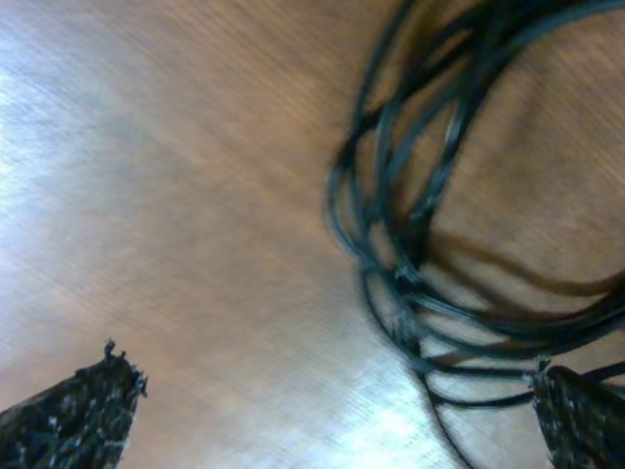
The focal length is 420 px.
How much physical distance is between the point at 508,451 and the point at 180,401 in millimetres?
118

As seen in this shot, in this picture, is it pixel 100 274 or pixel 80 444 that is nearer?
pixel 80 444

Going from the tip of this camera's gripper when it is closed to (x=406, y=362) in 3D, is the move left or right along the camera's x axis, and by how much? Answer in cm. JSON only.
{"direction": "right", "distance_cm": 2.4}

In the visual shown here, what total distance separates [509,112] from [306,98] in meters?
0.055

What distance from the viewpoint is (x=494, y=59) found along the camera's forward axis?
0.105 meters

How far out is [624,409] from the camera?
0.069 metres

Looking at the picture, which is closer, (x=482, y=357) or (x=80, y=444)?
(x=80, y=444)

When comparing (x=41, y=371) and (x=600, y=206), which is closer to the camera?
(x=600, y=206)

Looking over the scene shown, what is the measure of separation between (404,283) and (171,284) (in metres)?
0.073

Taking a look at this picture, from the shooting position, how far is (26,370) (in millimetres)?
154

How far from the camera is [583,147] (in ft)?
0.361

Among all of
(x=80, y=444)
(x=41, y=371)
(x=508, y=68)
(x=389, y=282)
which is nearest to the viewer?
(x=80, y=444)

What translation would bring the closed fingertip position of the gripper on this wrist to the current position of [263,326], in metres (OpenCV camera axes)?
(-0.022, -0.004, 0.044)

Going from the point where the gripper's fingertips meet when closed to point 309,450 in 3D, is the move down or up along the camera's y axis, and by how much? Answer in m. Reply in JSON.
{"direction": "down", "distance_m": 0.044}

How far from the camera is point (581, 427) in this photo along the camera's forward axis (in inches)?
3.12

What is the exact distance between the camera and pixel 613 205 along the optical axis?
0.114 meters

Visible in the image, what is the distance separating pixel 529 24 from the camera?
10.1 cm

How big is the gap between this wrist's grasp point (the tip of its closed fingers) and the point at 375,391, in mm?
53

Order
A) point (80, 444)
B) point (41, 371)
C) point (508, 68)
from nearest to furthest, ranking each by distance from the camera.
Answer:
point (80, 444) → point (508, 68) → point (41, 371)

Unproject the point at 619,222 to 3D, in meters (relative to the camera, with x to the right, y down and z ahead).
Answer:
(0.089, -0.004, 0.115)

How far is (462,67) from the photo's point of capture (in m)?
0.107

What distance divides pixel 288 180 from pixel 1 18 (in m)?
0.085

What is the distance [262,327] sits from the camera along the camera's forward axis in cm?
13.9

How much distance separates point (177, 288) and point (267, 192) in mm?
44

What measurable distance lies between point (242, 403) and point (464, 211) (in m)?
0.099

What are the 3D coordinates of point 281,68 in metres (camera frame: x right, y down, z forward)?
(-0.008, -0.044, 0.113)

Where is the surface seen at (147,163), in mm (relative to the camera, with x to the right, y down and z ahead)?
(-47, -20, 125)
